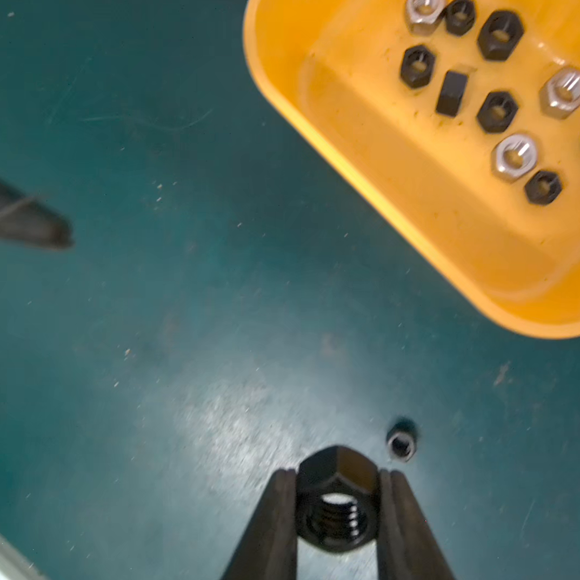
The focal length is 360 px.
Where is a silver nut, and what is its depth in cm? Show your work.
Pixel: (565, 90)
Endpoints: (550, 77), (577, 107)
Apparent size = √((577 − 550)² + (107 − 77)²) = 40 px
True size ≈ 2.4 cm
Distance from the camera = focal length × true size / apparent size = 360 × 2.4 / 40 = 21.6 cm
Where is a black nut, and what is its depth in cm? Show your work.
Pixel: (338, 477)
Endpoints: (296, 498), (377, 500)
Apparent size = √((377 − 296)² + (500 − 498)²) = 81 px
True size ≈ 1.9 cm
Distance from the camera = focal length × true size / apparent size = 360 × 1.9 / 81 = 8.4 cm
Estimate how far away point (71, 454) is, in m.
0.273
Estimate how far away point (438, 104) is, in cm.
23.4
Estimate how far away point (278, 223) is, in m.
0.261
